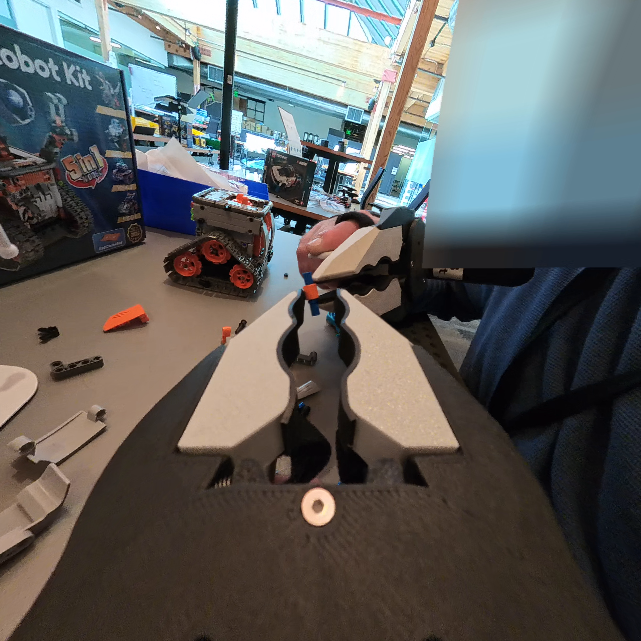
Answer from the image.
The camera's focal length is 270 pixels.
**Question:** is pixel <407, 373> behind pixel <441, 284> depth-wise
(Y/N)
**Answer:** N.

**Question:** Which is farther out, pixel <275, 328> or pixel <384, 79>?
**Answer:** Pixel <384, 79>.

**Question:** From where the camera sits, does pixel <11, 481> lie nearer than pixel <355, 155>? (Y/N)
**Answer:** Y.

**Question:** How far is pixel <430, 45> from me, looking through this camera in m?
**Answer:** Around 4.612 meters.

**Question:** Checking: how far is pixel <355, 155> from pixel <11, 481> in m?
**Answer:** Around 2.888 meters.

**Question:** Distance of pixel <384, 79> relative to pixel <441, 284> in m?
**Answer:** Around 6.275 meters.

